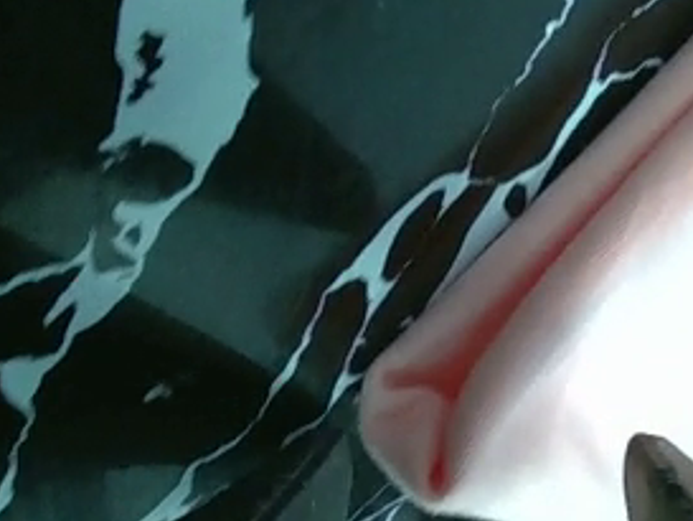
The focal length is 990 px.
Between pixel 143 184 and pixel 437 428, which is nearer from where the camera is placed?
pixel 143 184

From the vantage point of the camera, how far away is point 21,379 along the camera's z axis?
0.106m

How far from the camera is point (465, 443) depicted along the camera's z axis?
0.464 ft

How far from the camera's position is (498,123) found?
130mm

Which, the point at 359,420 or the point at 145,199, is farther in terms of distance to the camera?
the point at 359,420

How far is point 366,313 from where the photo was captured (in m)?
0.138

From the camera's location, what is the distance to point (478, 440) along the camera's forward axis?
141mm

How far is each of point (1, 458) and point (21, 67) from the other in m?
0.047

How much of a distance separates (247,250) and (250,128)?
0.017m

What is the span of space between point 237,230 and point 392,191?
22 millimetres

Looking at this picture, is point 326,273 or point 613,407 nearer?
point 326,273

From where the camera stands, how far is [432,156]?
12.6cm

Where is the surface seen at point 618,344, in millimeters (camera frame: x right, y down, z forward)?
(44, 14, 156)

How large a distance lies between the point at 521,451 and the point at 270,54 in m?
0.081

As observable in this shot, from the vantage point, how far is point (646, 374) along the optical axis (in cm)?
17.7

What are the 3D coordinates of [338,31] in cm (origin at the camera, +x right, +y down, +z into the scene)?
(0.0, -2.3, 10.3)

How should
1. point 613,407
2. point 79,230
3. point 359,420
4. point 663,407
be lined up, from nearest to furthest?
point 79,230
point 359,420
point 613,407
point 663,407

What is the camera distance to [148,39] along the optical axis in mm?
90

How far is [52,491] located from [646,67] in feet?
0.326

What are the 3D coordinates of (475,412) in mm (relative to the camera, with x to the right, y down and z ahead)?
(19, 22, 141)

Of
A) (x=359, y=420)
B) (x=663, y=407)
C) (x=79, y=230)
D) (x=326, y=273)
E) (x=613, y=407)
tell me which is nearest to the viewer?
(x=79, y=230)

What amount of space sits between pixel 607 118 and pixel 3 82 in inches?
3.55

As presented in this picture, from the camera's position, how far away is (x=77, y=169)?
94 millimetres
